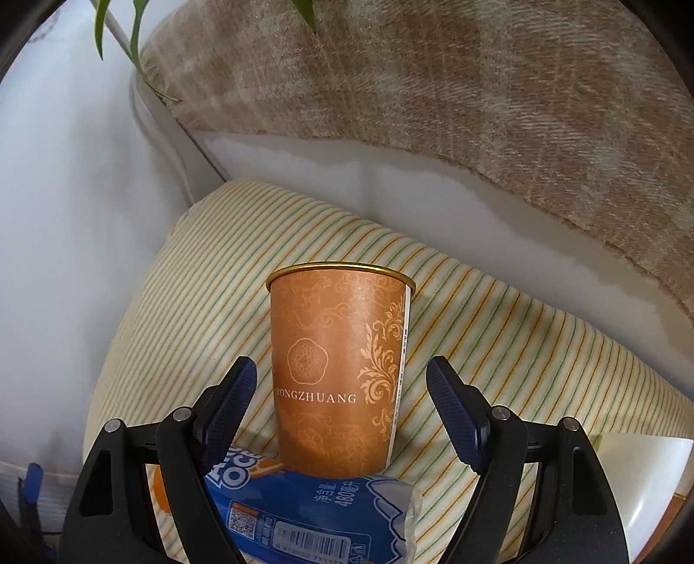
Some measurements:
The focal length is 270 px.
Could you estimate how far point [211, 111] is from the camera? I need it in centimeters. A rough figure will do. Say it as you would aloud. seventeen centimetres
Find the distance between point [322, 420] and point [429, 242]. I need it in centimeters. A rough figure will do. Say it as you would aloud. thirteen centimetres
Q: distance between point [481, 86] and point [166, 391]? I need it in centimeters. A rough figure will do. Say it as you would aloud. twenty-six centimetres
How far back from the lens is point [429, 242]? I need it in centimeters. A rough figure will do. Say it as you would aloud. seventeen centimetres
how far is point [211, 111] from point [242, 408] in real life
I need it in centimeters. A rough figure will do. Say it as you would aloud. twenty-two centimetres
